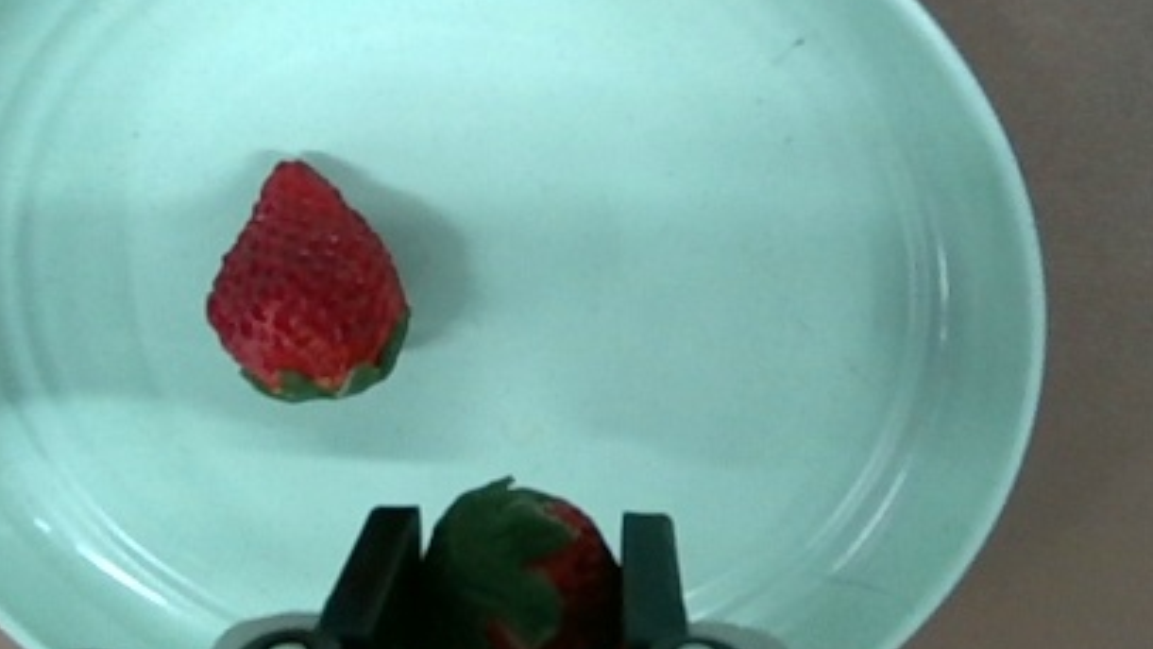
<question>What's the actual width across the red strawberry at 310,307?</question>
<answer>3.2cm, roughly.</answer>
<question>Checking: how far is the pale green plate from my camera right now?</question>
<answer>I'd say 18.8cm.</answer>
